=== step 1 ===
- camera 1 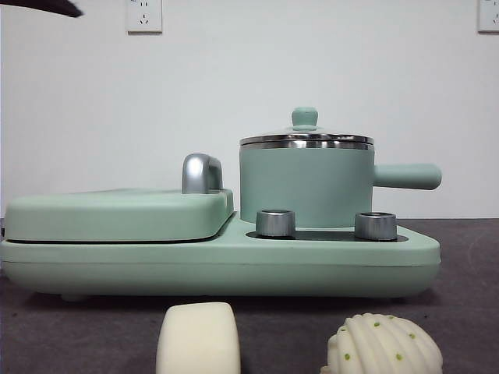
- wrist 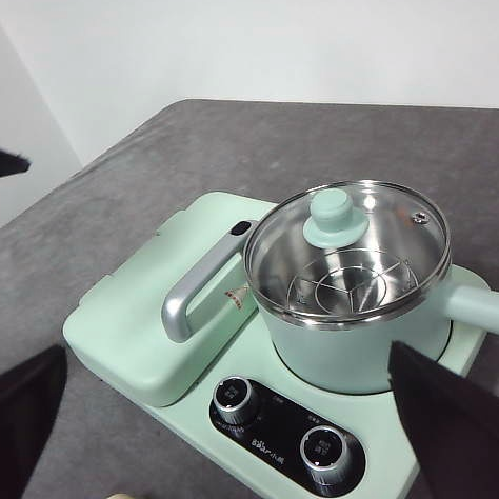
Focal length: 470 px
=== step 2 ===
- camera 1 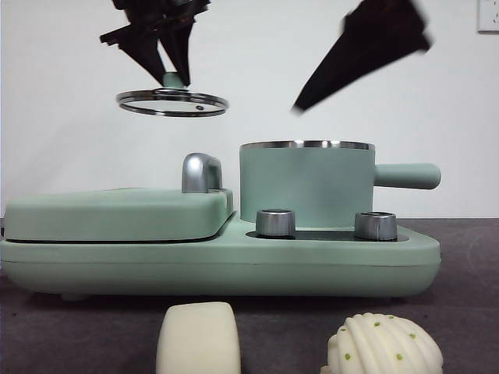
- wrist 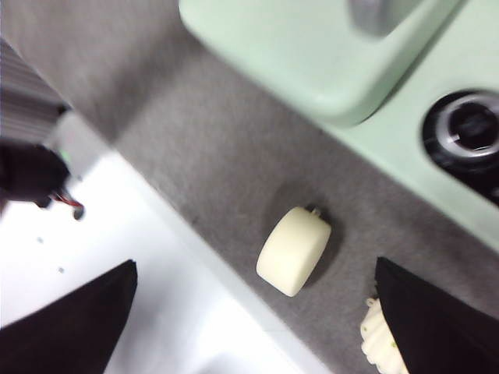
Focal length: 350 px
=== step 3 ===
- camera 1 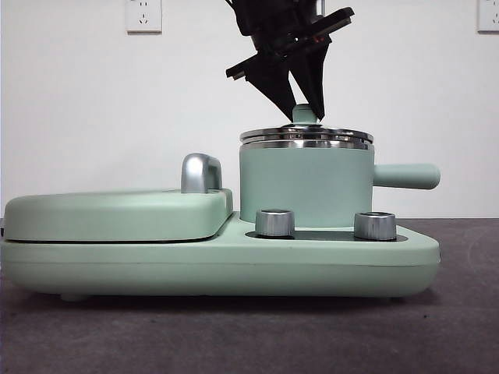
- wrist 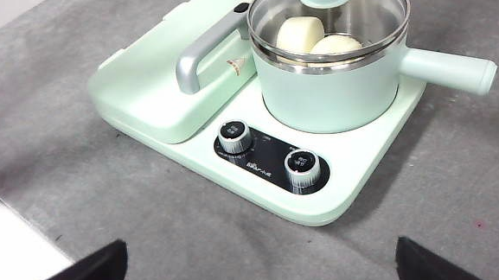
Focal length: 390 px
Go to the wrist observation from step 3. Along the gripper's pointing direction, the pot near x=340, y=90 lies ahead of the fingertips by 10.0 inches.
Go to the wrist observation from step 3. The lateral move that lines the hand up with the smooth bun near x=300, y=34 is 1.6 inches to the right.
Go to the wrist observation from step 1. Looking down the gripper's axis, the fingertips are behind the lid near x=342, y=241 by 8.6 inches.
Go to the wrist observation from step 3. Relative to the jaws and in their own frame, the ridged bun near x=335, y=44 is 3.0 inches to the right, 1.4 inches up and 12.0 inches forward.
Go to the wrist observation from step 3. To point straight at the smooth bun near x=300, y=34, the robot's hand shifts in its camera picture up.
